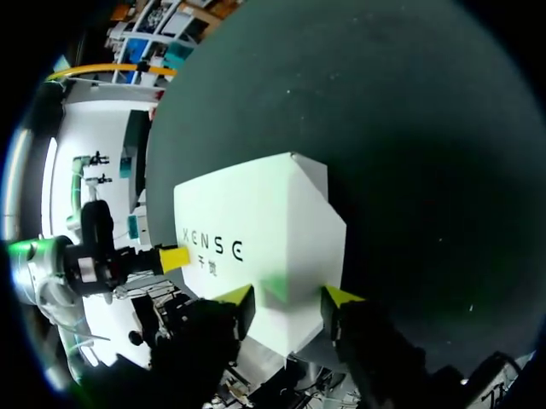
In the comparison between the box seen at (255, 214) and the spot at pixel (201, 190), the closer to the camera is the box seen at (255, 214).
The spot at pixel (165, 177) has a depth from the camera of 0.369 m.
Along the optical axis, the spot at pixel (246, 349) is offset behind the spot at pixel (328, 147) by 1.521 m.
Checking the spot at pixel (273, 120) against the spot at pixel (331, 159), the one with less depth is the spot at pixel (331, 159).
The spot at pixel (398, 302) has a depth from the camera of 0.099 m.
